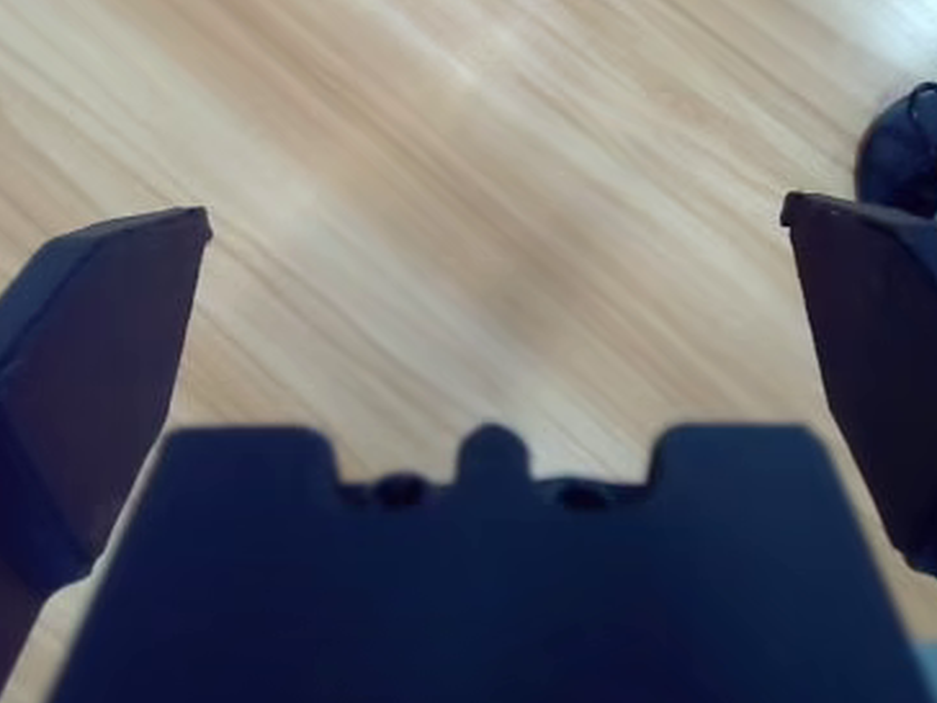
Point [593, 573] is 280mm above the table.
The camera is 331mm above the table.
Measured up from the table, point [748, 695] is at 285mm.
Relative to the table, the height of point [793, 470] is 276mm.
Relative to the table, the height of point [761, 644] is 284mm.
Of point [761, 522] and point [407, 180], point [407, 180] is lower.
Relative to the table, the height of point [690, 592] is 281mm.
